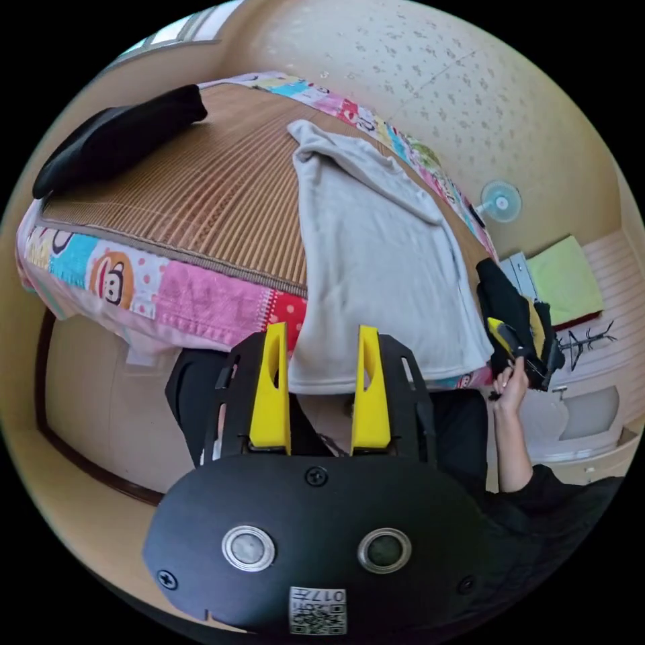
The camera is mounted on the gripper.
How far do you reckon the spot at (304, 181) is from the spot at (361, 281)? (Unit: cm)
Just about 19.6 cm.
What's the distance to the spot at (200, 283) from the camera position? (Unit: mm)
172 mm from the camera.
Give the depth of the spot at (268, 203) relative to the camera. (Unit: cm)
Maybe 23.2 cm.
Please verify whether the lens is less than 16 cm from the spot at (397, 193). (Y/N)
N
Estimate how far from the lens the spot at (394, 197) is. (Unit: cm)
Maybe 35.8 cm.
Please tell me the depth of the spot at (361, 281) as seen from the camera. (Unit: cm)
It's 25.8 cm away.
